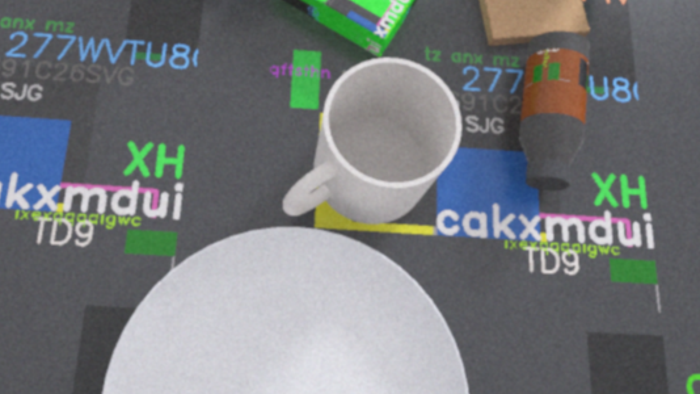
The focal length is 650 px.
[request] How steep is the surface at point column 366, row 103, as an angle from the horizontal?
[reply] ~90 deg.
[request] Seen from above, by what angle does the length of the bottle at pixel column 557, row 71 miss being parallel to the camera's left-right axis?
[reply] ~80 deg.
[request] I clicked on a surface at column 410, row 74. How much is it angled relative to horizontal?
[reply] ~89 deg.
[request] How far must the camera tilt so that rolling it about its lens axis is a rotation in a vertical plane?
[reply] ~73 deg.
